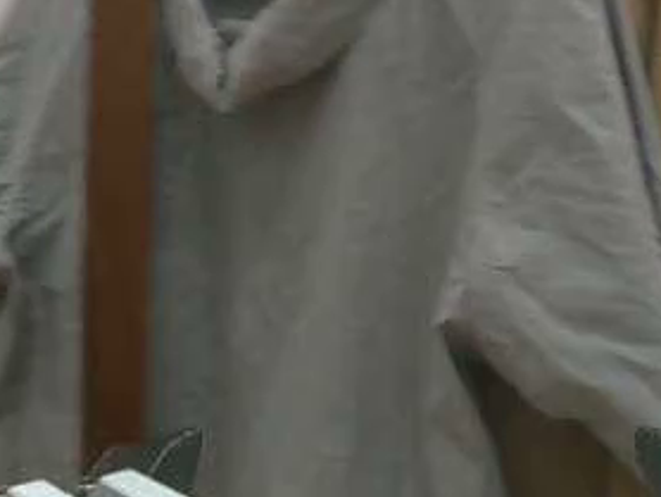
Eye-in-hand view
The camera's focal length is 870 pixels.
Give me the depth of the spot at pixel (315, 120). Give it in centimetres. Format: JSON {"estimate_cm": 50.0}
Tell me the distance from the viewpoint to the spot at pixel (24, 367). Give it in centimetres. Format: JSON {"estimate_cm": 55.4}
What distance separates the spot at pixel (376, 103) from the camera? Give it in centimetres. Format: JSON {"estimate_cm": 47.5}
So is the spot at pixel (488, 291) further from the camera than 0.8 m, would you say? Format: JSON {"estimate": false}
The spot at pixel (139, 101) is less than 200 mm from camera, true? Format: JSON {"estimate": false}
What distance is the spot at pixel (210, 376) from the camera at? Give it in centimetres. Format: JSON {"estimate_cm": 54.1}
